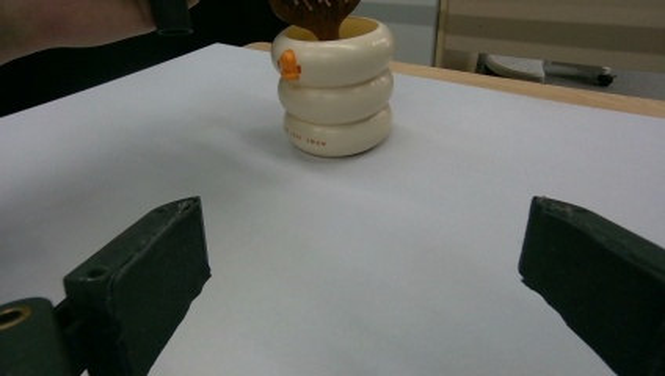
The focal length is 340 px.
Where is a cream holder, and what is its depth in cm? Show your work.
Pixel: (336, 82)
Opposite edges: (331, 41), (349, 154)
Apparent size = √((349 − 331)² + (154 − 41)²) = 114 px
True size ≈ 9.3 cm
Depth = focal length × true size / apparent size = 340 × 9.3 / 114 = 27.7 cm
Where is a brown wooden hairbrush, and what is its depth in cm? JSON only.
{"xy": [314, 21], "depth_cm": 27.2}
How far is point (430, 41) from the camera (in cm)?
141.2
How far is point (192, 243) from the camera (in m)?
0.08
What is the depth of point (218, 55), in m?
0.59
